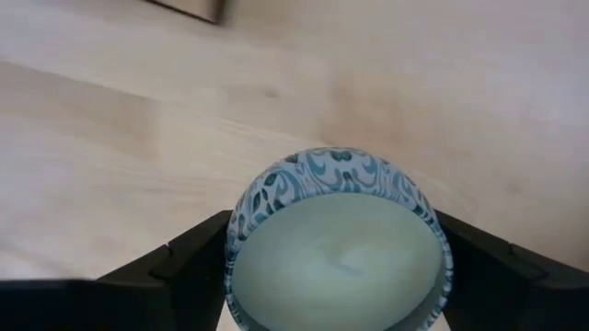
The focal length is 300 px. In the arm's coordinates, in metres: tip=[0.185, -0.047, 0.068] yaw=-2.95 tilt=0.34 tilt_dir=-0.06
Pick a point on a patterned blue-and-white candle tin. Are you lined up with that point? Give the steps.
Patterned blue-and-white candle tin: pixel (338, 248)
Going straight down, the gripper lands at: (324, 218)
Error right in the image ≈ 0.011 m
Error up in the image ≈ 0.007 m (as if seen from straight overhead; perspective puts the point's pixel below the landing spot)
Image right, in the arm's axes = (cos(yaw), sin(yaw)) = (cos(-2.95), sin(-2.95)) = (-0.982, -0.190)
Image up, in the arm's axes = (-sin(yaw), cos(yaw)) = (0.190, -0.982)
Move = error right · image right + error up · image up = 0.011 · (-0.982, -0.190) + 0.007 · (0.190, -0.982) = (-0.009, -0.009) m
Target = tip + move = (0.185, -0.047) + (-0.009, -0.009) = (0.176, -0.056) m
Distance to move = √((-0.009)² + (-0.009)²) = 0.013 m
Lined up (within 0.02 m)? 0.013 < 0.02, so yes
